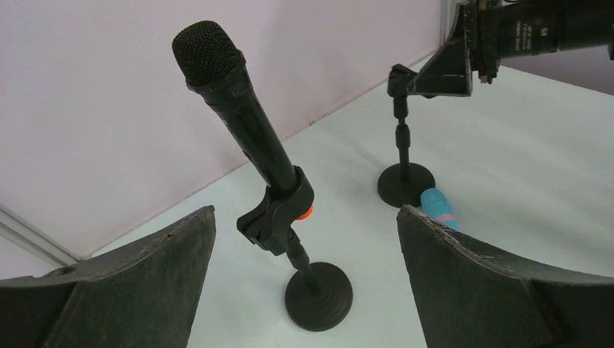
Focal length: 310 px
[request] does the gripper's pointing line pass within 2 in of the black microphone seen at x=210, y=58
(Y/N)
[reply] N
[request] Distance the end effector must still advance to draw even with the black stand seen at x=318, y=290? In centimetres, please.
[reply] ~9 cm
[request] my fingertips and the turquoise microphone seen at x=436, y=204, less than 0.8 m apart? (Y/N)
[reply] Y
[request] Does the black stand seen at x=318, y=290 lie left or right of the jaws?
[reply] right
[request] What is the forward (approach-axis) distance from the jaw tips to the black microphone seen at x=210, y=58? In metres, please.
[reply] ~0.12 m
